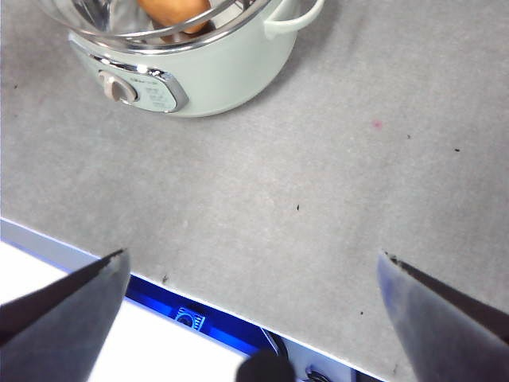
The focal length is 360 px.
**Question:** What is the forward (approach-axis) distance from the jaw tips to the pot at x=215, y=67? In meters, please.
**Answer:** Approximately 0.233 m.

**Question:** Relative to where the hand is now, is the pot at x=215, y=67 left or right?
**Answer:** Left.

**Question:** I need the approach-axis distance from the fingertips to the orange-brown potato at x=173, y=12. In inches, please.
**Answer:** Approximately 11.1 in.

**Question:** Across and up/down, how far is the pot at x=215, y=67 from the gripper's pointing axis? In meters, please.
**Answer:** Left by 0.041 m, up by 0.058 m.

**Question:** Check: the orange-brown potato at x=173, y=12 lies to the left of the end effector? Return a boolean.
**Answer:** True

